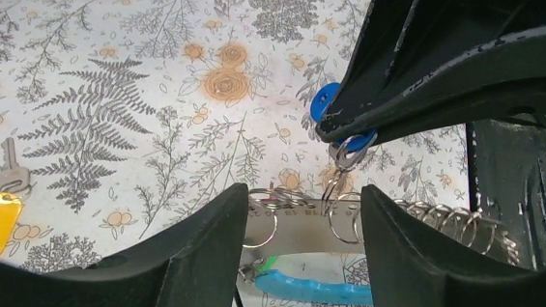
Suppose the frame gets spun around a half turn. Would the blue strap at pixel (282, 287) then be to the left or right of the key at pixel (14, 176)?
Left
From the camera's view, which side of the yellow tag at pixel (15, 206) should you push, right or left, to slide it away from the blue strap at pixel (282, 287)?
Right
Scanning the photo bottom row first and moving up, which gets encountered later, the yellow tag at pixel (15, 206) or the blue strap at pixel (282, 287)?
The yellow tag
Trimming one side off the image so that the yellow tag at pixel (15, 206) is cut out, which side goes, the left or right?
Left
